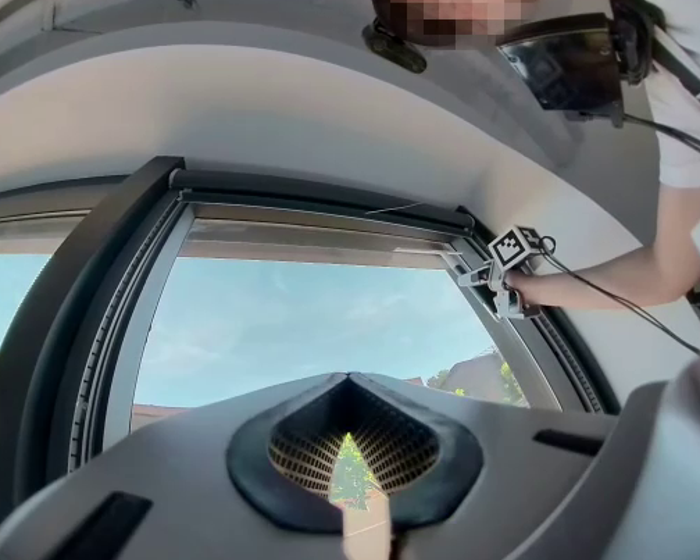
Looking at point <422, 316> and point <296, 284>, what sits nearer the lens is point <296, 284>.
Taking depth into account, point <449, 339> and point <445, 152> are 528 millimeters apart.
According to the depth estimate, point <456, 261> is 673 millimeters from the camera.
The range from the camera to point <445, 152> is 515 millimeters.
